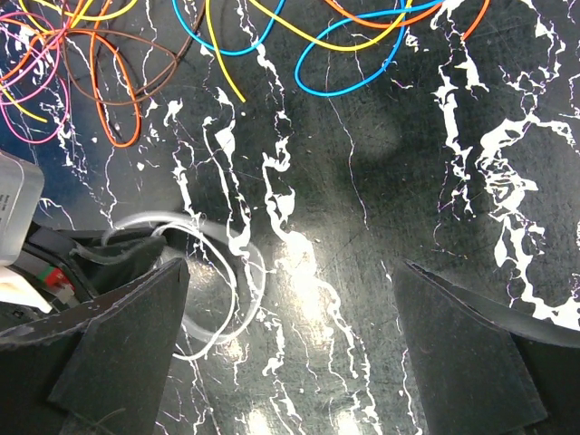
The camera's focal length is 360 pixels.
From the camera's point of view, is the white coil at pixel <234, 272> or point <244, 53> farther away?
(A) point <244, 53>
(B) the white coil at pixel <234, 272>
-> B
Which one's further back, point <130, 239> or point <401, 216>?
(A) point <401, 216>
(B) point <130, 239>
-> B
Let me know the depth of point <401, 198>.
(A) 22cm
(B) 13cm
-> A
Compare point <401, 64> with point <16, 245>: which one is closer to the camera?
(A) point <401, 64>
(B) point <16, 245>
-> B
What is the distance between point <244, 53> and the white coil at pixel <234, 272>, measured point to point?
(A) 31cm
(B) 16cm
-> B
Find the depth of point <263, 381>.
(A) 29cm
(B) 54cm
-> A
